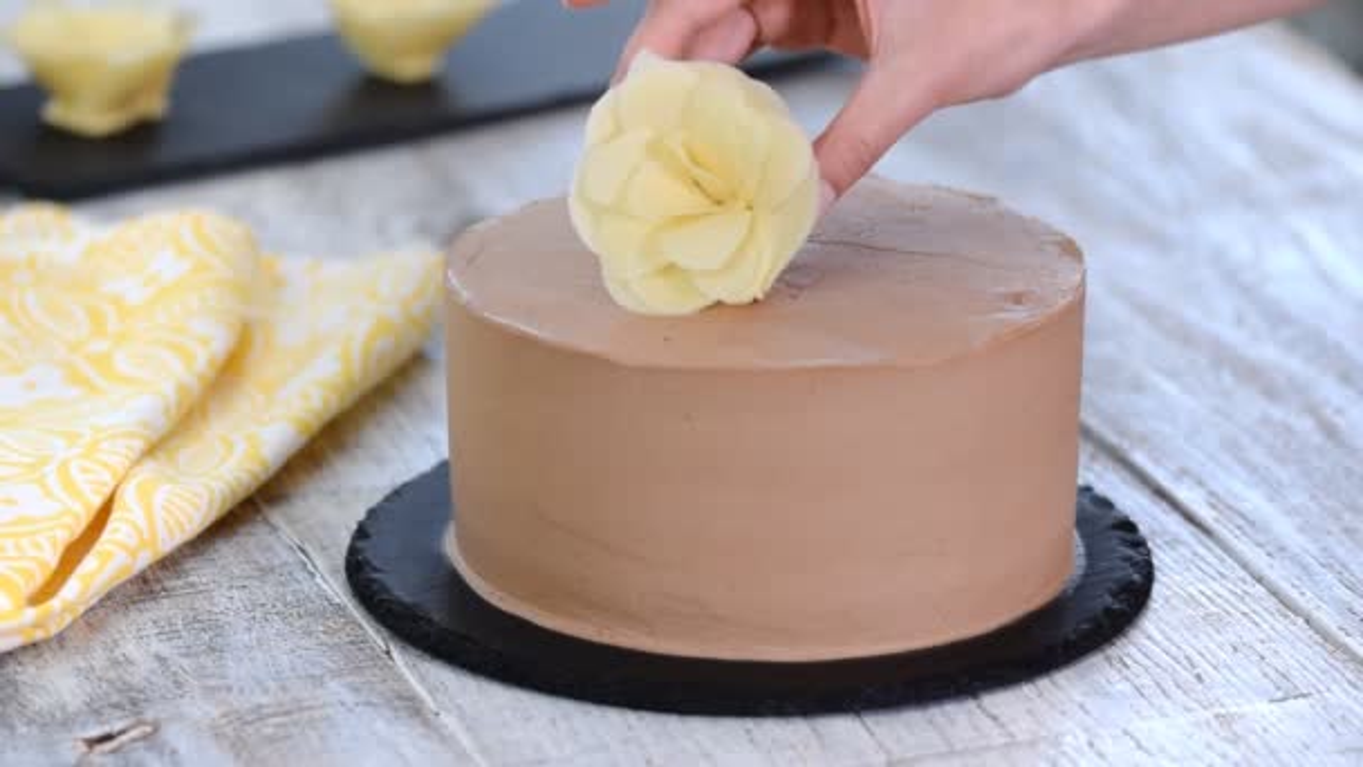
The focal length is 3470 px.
how far away is the cake with chocolate frosting @ (x=774, y=436) from the camera in this shot
Report lengths in centimeters. 95.0 centimetres
Quick one: depth of the round slate board @ (x=709, y=685)? Report lengths in centimeters. 96.8 centimetres
At what distance from the camera does pixel (x=828, y=564) appear? Report lengths in centimeters. 96.6 centimetres
Work out which of pixel (x=1352, y=440) and pixel (x=557, y=404) is closer to the camera. pixel (x=557, y=404)
Tell me the distance between pixel (x=557, y=404) and the round slate board @ (x=709, y=685). Report lengths in centimeters. 8.9 centimetres
